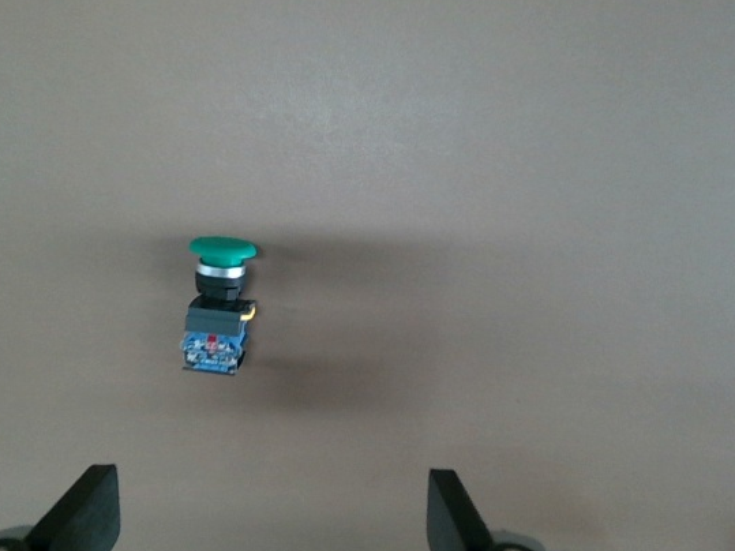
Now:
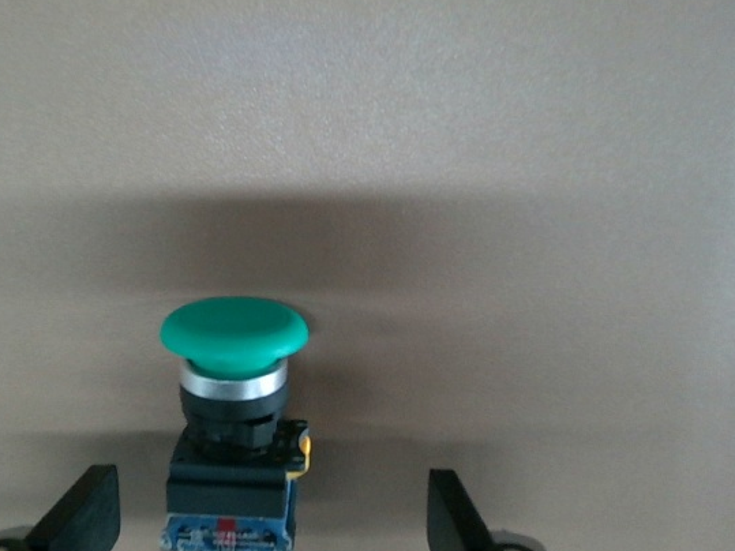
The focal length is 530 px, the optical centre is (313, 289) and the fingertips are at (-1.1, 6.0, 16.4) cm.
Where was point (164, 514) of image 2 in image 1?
[183, 332]
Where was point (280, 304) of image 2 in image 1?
[245, 241]
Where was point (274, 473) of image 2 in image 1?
[235, 314]
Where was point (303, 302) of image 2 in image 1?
[258, 241]
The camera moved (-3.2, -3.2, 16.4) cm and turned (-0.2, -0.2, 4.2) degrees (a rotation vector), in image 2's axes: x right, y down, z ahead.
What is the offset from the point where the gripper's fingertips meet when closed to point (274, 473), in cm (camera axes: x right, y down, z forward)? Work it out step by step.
Match in image 1: (235, 314)
Lens distortion: small
Without the rotation = (235, 314) rotated by (0.2, 0.2, -4.2) degrees = (239, 318)
Shift in y = 318 − 473 = -155 px
Pixels from centre = 318 − 289 = 29 px
Depth = (focal length × move down − pixels from centre × move ahead) ÷ shift = (530 × (-3.2) − 29 × 16.4) ÷ (-155) = (-1696 − 475.6) ÷ (-155) = -2171.6 ÷ (-155) = 14.0 cm
Right of the camera = (x − centre x) × depth ÷ focal length = (274 − 313) × 14.0 ÷ 530 = -1.0 cm
Down from the camera = (y − centre y) × depth ÷ focal length = (473 − 289) × 14.0 ÷ 530 = 4.9 cm
From the fingertips = (right, down, depth) − fingertips = (-1.0, 4.9, 14.0) − (-1.1, 6.0, 16.4) = (0.1, -1.1, -2.4) cm
Between the fingers? maybe
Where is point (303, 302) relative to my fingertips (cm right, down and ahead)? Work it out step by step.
Match in image 1: (258, 241)
Lens distortion: small
Without the rotation = (258, 241) rotated by (0.2, 0.2, -4.2) degrees = (256, 243)
Shift in y = 243 − 302 = -59 px
Pixels from centre = 243 − 289 = -46 px
Depth = (focal length × move down − pixels from centre × move ahead) ÷ shift = (530 × (-3.2) − (-46) × 16.4) ÷ (-59) = (-1696 − (-754.4)) ÷ (-59) = -941.6 ÷ (-59) = 16.0 cm
Right of the camera = (x − centre x) × depth ÷ focal length = (303 − 313) × 16.0 ÷ 530 = -0.3 cm
Down from the camera = (y − centre y) × depth ÷ focal length = (302 − 289) × 16.0 ÷ 530 = 0.4 cm
From the fingertips = (right, down, depth) − fingertips = (-0.3, 0.4, 16.0) − (-1.1, 6.0, 16.4) = (0.8, -5.6, -0.4) cm
Between the fingers? no
